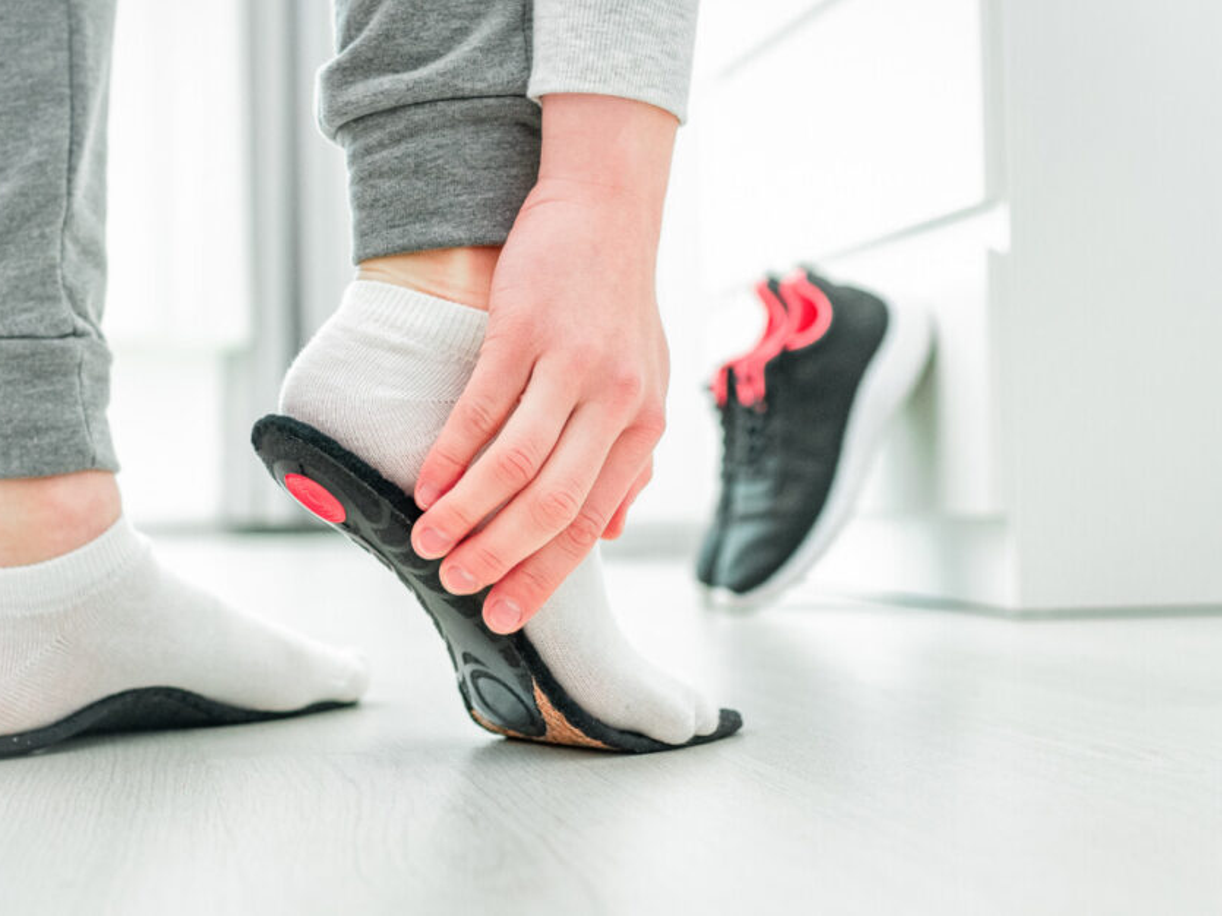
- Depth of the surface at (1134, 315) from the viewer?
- 137.5cm
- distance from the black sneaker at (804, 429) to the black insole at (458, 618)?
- 70.0cm
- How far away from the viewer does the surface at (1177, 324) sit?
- 138.1cm
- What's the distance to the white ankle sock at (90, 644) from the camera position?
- 87.6cm
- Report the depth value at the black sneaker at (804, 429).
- 145.1cm
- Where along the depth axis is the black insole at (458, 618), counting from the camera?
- 79.8cm
